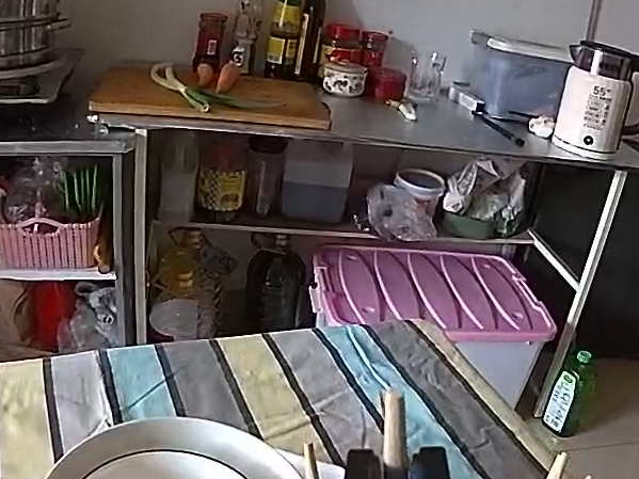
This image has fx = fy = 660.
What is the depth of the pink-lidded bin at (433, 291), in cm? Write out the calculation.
Real size ≈ 58.3 cm
Opposite edges: (317, 252), (543, 345)
Size in the image = sqrt((543 - 317)^2 + (345 - 252)^2) = 244 px
Distance from the camera = focal length * real size / size in the image = 660 * 58.3 / 244 = 157.7 cm
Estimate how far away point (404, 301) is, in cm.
145.9
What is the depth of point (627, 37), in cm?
167.5
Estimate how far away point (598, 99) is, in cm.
125.6
